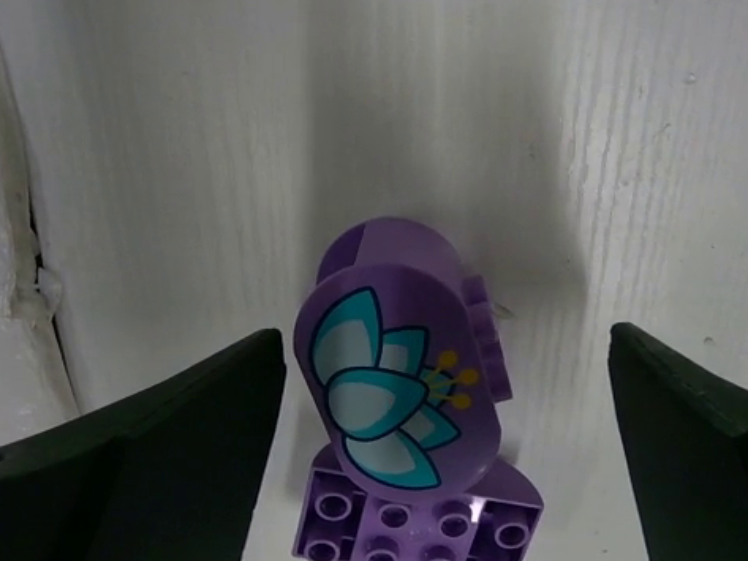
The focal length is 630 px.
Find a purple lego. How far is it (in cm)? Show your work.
Position in the image: (470, 536)
Endpoints: (305, 497), (533, 530)
Apparent span = sqrt((533 - 305)^2 + (530 - 497)^2) = 230 px
True span: about 6.1 cm
Distance from the camera = focal length * true span / apparent span = 630 * 6.1 / 230 = 16.7 cm
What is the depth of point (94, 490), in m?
0.08
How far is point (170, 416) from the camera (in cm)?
9.5
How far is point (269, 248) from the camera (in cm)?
15.7
